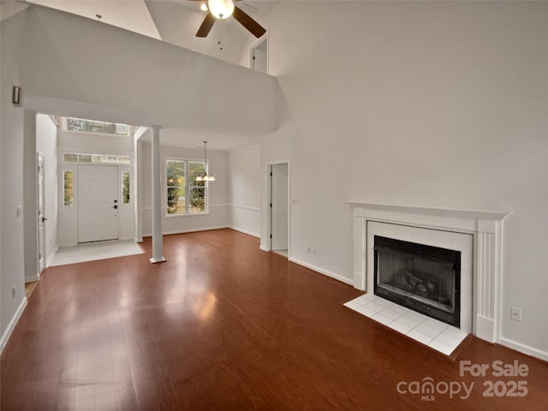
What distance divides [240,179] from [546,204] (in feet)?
24.0

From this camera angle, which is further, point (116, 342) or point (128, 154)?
point (128, 154)

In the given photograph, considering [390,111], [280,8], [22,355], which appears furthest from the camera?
[280,8]

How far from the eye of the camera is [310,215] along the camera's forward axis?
4695 mm

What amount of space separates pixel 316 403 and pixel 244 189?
274 inches

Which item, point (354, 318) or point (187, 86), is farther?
point (187, 86)

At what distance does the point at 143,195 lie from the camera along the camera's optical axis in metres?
7.64

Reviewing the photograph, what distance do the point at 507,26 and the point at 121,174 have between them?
816cm

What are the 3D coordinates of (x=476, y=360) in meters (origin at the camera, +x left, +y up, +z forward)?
(-1.85, -1.41, 2.28)

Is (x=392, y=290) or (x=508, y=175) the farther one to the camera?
(x=392, y=290)

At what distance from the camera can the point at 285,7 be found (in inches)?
205

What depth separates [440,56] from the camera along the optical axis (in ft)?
9.38

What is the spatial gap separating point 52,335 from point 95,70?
339 cm

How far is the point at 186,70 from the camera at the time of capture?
427 centimetres

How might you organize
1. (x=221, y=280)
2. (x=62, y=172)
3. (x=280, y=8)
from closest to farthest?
(x=221, y=280) < (x=280, y=8) < (x=62, y=172)

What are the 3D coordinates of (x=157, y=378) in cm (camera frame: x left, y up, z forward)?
(95, -141, 204)

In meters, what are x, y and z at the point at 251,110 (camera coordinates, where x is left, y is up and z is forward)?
(0.46, 1.92, 5.05)

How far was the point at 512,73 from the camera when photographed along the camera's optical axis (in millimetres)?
2383

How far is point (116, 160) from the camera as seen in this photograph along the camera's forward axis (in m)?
7.10

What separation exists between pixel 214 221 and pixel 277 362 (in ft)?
23.8

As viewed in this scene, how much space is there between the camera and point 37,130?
4.36 meters

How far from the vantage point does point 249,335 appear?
8.66 feet

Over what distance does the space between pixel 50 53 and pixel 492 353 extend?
19.9ft
